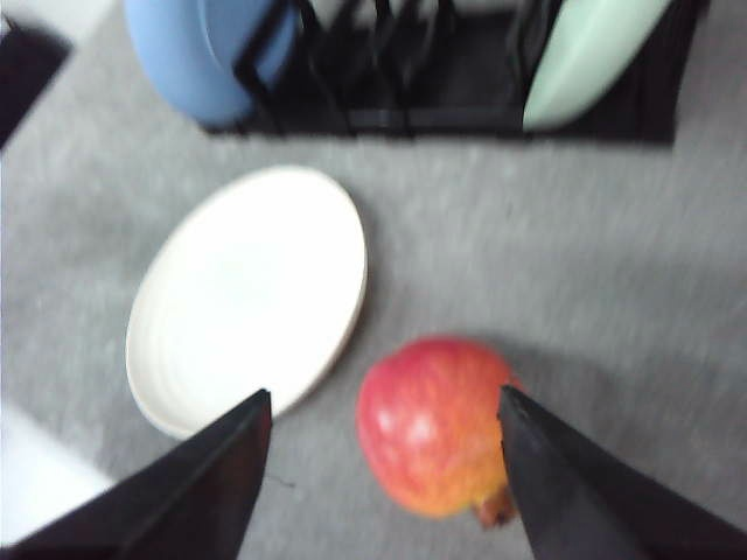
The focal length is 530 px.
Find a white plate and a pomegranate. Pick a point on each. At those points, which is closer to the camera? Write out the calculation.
White plate: pixel (248, 303), depth ~ 38.3 cm
Pomegranate: pixel (426, 413), depth ~ 20.9 cm
Compare the depths: 20.9 < 38.3
Answer: pomegranate
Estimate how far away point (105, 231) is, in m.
0.518
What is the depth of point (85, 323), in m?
0.468
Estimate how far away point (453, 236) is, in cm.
33.0
